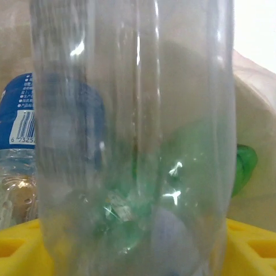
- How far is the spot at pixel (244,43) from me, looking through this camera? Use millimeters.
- roughly 290 mm
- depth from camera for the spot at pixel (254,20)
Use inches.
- roughly 10.4 in
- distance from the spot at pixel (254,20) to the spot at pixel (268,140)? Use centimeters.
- roughly 19.3 cm
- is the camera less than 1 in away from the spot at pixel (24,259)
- no
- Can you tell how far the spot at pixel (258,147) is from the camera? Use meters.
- roughly 0.146 m
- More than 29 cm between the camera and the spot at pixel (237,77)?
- no
